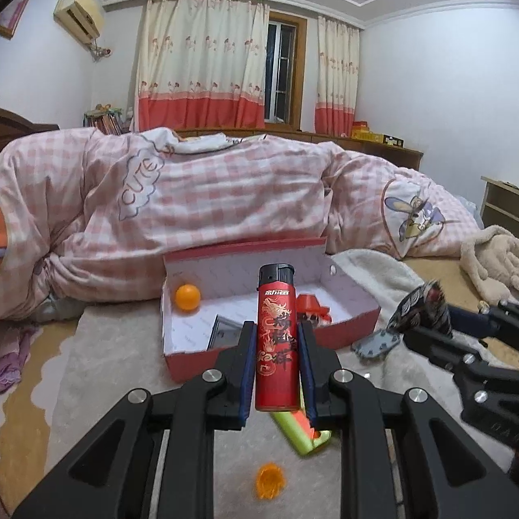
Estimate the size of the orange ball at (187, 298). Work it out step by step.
Real size ≈ 4.5 cm
Opposite edges: (187, 283), (187, 313)
Size in pixels = 313 - 283 = 30 px
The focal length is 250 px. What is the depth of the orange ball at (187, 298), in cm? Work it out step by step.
Depth = focal length × real size / size in pixels = 250 × 4.5 / 30 = 37.5 cm
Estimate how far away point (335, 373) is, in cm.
7.8
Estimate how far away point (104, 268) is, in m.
0.314
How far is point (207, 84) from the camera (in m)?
1.963
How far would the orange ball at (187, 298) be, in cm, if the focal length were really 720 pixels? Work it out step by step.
Depth = focal length × real size / size in pixels = 720 × 4.5 / 30 = 108.0 cm
